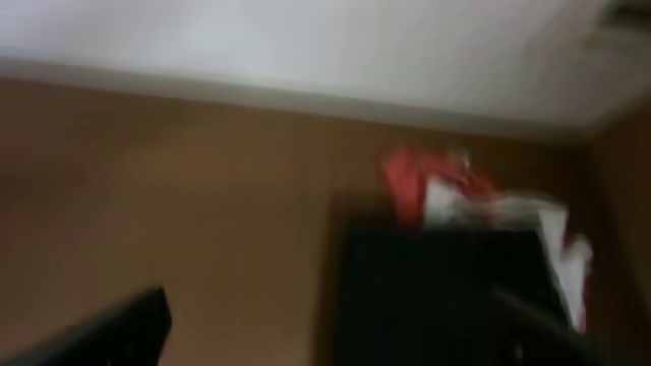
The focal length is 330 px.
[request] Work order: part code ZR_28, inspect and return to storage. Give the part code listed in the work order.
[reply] The part code is ZR_28.
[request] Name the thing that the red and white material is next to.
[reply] the dark, blocky object
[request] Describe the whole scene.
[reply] The view is dim and very blurry, showing a wide brown surface with a pale band along the top. A large dark, blocky object sits at the lower right, with crumpled-looking red and white material at its upper edge. Dark gripper parts appear at the bottom of the picture.
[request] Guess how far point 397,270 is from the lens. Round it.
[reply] 38 centimeters
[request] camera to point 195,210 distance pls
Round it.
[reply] 39 centimeters
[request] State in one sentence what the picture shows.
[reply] It is a blurry view of a brown surface with a dark, blocky object and some red and white material beside it.
